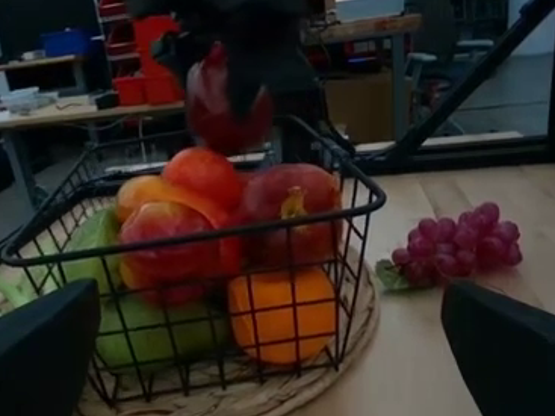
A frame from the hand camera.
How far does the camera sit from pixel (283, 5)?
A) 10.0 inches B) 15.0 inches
B) 15.0 inches
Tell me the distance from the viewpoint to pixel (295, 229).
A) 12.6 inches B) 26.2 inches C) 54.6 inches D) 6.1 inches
A) 12.6 inches
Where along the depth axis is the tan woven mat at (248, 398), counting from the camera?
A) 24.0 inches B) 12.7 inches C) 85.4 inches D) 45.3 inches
B) 12.7 inches
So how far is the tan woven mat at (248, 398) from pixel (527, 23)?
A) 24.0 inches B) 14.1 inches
A) 24.0 inches
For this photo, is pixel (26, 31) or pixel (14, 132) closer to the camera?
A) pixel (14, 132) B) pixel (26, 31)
A) pixel (14, 132)
